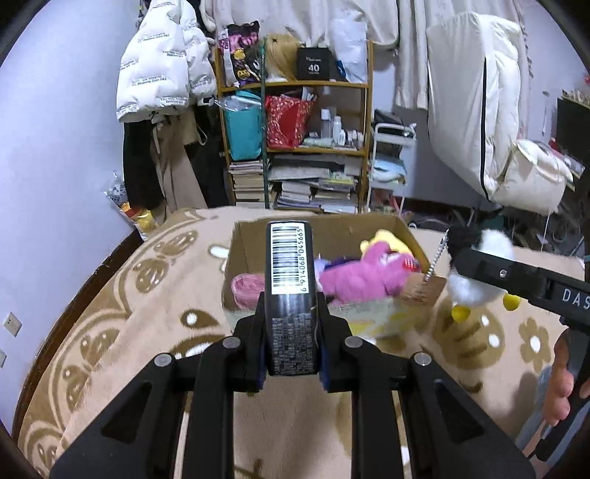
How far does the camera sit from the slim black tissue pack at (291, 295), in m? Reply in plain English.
The distance between the lens and the slim black tissue pack at (291, 295) is 0.083 metres.
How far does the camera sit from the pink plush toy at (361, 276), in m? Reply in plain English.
The distance between the lens and the pink plush toy at (361, 276) is 0.217 metres.
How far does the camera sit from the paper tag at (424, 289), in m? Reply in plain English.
The distance between the lens and the paper tag at (424, 289) is 0.188 metres.
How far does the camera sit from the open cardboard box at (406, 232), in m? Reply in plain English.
The distance between the lens and the open cardboard box at (406, 232) is 0.296 metres.
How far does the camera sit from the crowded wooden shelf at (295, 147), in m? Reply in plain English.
The distance between the lens and the crowded wooden shelf at (295, 147) is 0.991 metres.
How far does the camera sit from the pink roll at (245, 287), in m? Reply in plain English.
The distance between the lens and the pink roll at (245, 287) is 0.188 metres.
